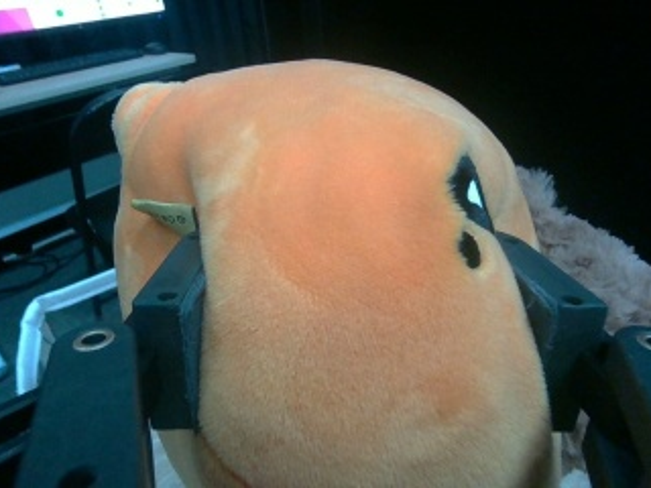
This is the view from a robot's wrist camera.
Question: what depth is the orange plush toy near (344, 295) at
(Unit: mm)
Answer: 74 millimetres

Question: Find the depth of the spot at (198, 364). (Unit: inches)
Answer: 2.9 inches

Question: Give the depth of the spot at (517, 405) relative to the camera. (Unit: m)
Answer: 0.070 metres

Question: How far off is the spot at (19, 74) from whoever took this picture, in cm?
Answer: 123.8 centimetres

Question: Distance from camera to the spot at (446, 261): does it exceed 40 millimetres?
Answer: yep

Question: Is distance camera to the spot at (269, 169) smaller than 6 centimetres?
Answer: nope

